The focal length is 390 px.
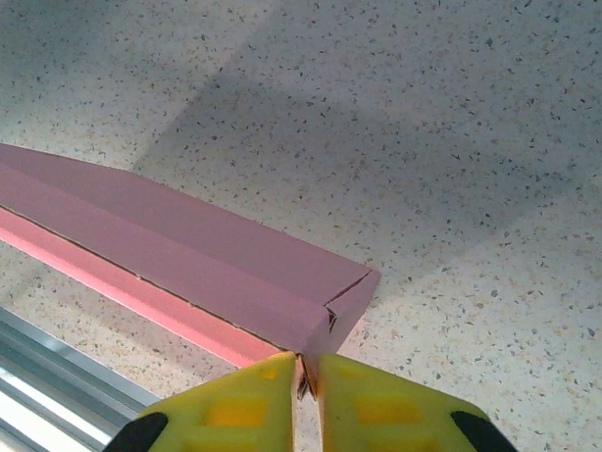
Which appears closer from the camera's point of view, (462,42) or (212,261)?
(212,261)

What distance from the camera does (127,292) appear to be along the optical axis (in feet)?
0.382

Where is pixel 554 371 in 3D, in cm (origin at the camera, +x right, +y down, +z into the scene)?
(13.7, 7.8, 20.5)

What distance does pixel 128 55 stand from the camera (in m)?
0.293

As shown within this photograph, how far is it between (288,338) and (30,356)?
0.314 metres

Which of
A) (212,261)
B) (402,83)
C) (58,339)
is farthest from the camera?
(58,339)

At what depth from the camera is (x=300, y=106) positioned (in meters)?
0.252

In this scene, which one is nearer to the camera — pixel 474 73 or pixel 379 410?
pixel 379 410

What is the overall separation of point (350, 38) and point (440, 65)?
0.194ft

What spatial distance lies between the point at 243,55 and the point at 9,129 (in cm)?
22.2

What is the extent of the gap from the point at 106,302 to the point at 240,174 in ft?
0.475

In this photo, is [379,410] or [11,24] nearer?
[379,410]

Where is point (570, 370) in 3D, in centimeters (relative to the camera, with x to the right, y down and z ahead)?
(14.4, 7.7, 20.3)

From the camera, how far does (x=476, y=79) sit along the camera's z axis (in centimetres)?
22.2

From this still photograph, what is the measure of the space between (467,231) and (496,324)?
54 millimetres

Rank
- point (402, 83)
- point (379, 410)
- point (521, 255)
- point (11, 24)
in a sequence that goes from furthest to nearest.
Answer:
point (11, 24) → point (402, 83) → point (521, 255) → point (379, 410)

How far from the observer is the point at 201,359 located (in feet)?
0.867

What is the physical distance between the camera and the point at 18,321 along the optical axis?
0.318m

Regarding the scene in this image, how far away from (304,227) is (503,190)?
0.389ft

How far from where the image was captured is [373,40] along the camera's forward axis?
24.0cm

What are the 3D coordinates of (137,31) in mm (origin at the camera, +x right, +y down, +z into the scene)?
(-125, -148, 292)

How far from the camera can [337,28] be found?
24.7 cm

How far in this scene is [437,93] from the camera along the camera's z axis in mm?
228
